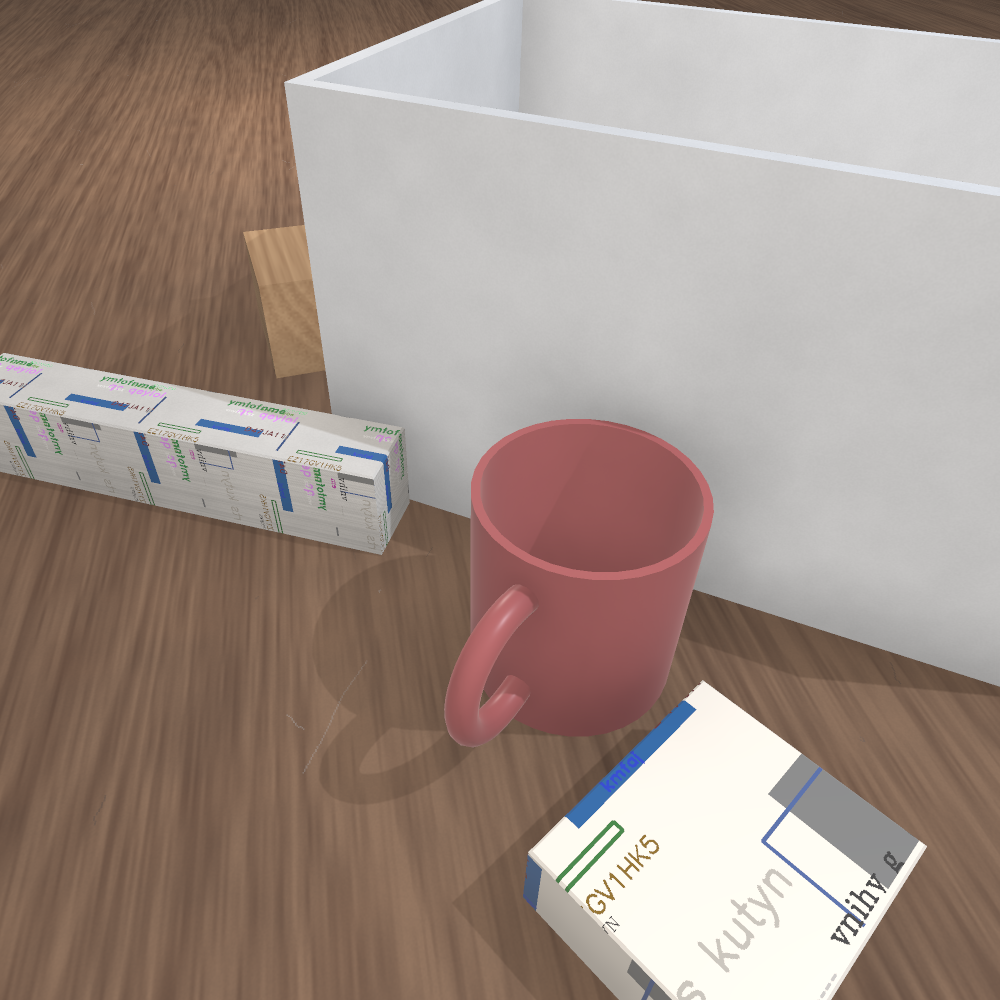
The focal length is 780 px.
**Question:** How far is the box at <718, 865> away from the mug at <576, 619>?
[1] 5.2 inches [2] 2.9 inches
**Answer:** [2]

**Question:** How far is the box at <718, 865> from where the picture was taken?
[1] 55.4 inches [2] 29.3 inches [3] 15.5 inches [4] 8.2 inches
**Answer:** [4]

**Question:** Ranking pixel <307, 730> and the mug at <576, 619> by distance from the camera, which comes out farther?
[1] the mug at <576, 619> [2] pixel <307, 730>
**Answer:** [2]

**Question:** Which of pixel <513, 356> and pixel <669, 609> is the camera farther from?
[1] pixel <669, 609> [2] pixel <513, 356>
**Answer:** [2]

